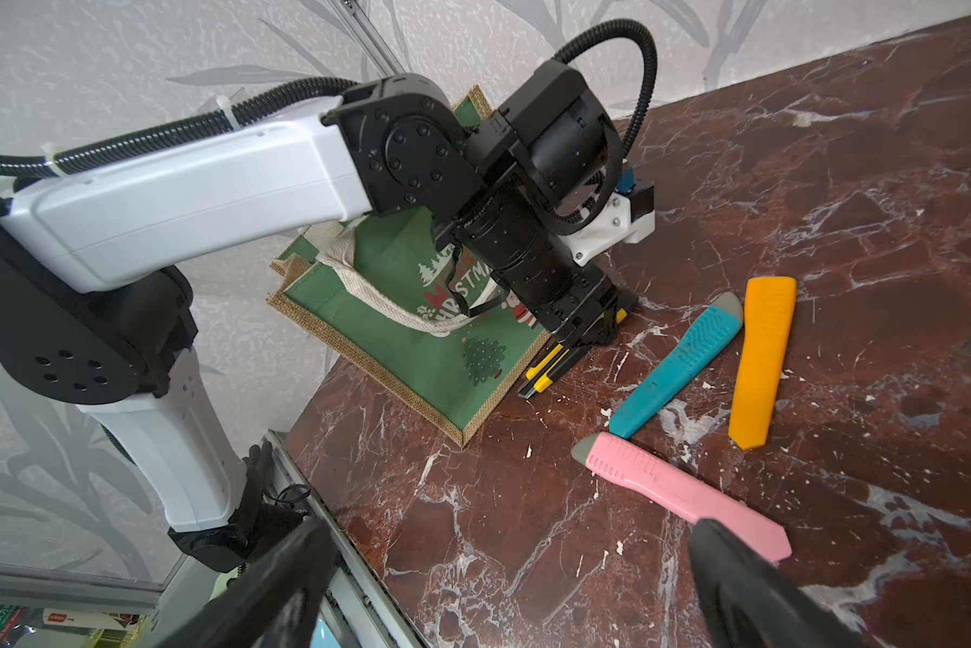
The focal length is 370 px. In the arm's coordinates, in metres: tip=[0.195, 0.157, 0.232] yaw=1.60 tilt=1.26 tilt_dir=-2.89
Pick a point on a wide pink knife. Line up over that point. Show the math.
Wide pink knife: pixel (604, 452)
Where the gripper would land: (702, 619)
Offset right in the image ≈ -0.042 m
Offset up in the image ≈ 0.107 m
Image right, in the arm's axes = (cos(yaw), sin(yaw)) = (cos(1.60), sin(1.60)) = (-0.029, 1.000)
Image up, in the arm's axes = (-sin(yaw), cos(yaw)) = (-1.000, -0.029)
Move = offset right * image right + offset up * image up = -0.042 * (-0.029, 1.000) + 0.107 * (-1.000, -0.029) = (-0.106, -0.045) m
New position = tip + move = (0.195, 0.157) + (-0.106, -0.045) = (0.089, 0.112) m
Length of the move = sqrt((-0.106)^2 + (-0.045)^2) = 0.115 m
Lined up to begin with (within 0.02 m)? 0.115 >= 0.02, so no
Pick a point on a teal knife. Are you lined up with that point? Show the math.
Teal knife: pixel (716, 326)
Where the gripper would land: (702, 619)
Offset right in the image ≈ 0.075 m
Offset up in the image ≈ 0.187 m
Image right, in the arm's axes = (cos(yaw), sin(yaw)) = (cos(1.60), sin(1.60)) = (-0.029, 1.000)
Image up, in the arm's axes = (-sin(yaw), cos(yaw)) = (-1.000, -0.029)
Move = offset right * image right + offset up * image up = 0.075 * (-0.029, 1.000) + 0.187 * (-1.000, -0.029) = (-0.189, 0.070) m
New position = tip + move = (0.195, 0.157) + (-0.189, 0.070) = (0.006, 0.227) m
Length of the move = sqrt((-0.189)^2 + 0.070^2) = 0.202 m
Lined up (within 0.02 m)? 0.202 >= 0.02, so no
